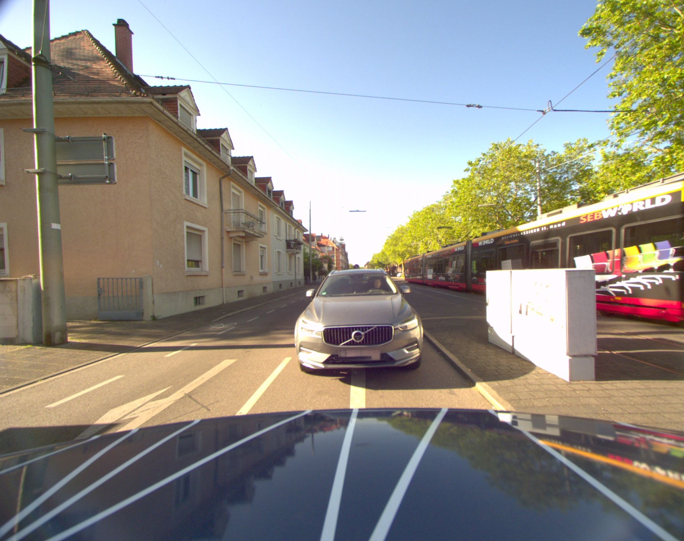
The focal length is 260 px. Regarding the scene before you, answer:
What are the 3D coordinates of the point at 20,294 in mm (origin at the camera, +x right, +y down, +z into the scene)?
(-7025, 548, 6182)

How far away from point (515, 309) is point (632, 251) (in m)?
4.89

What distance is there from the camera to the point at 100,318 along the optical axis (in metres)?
9.28

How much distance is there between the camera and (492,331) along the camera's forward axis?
15.8 ft

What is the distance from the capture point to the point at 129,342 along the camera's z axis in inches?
286

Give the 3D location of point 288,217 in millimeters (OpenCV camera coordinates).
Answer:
(-5108, -5154, 26327)

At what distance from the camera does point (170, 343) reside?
24.0ft

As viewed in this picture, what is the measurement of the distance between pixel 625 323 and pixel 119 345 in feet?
44.0

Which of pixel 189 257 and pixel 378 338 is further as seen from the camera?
pixel 189 257

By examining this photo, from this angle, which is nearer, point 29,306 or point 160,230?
point 29,306

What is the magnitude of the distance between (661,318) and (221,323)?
41.2ft

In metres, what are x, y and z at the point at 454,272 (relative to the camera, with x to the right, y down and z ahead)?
(7.84, 0.15, 17.88)

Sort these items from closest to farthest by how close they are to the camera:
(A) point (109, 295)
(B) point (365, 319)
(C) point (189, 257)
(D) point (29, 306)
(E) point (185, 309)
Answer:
(B) point (365, 319) < (D) point (29, 306) < (A) point (109, 295) < (E) point (185, 309) < (C) point (189, 257)

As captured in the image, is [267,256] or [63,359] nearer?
[63,359]

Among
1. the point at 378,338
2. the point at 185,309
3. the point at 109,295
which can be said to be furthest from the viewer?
the point at 185,309

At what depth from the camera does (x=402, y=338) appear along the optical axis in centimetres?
349

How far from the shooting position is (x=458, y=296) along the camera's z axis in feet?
50.4

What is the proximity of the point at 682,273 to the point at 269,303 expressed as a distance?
15451 millimetres

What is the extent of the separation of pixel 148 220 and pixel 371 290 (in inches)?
341

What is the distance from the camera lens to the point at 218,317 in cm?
1094

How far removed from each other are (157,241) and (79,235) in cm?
249

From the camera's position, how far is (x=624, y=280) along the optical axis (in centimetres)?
625

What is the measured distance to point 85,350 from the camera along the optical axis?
21.2ft
